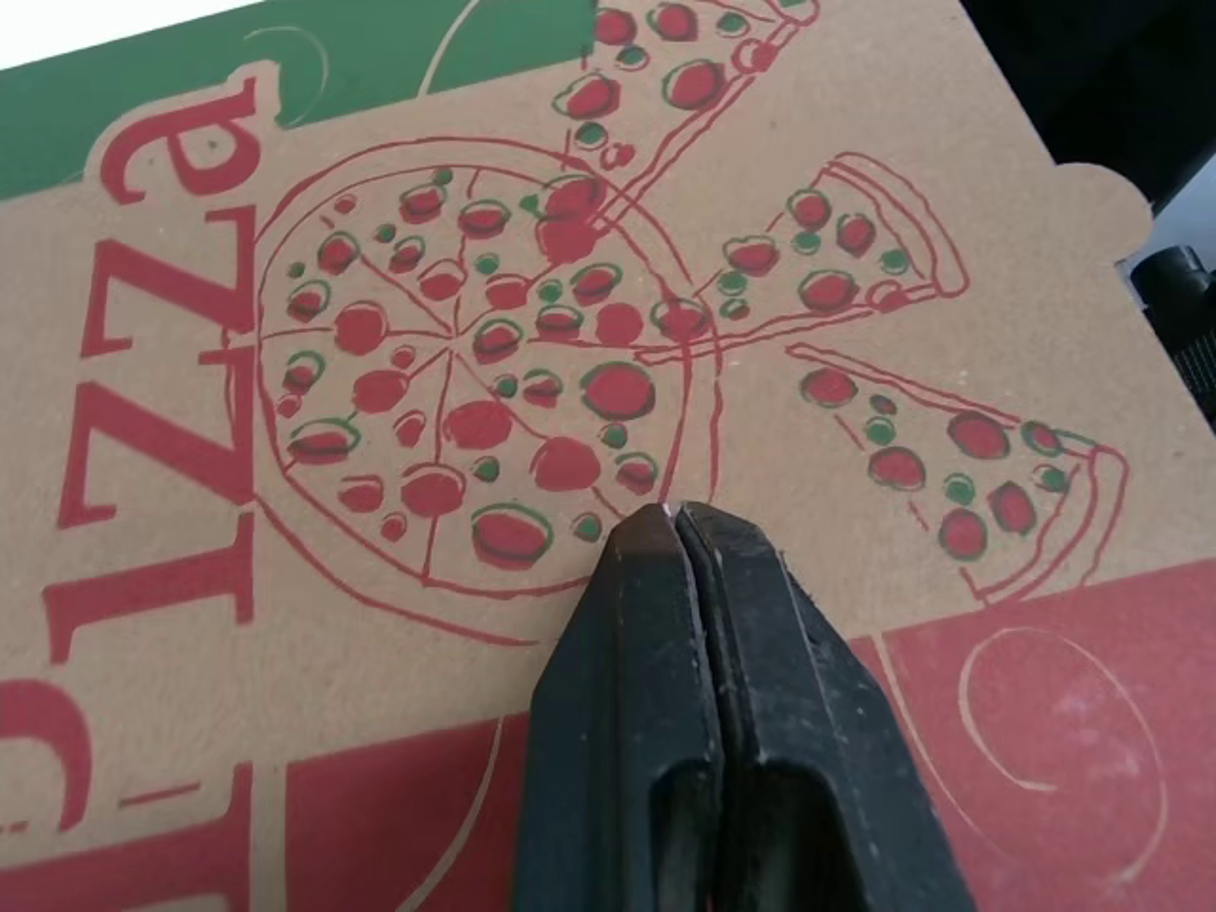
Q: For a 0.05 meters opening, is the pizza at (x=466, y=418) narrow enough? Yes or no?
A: No.
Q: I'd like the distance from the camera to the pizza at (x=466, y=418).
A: 0.115 meters.
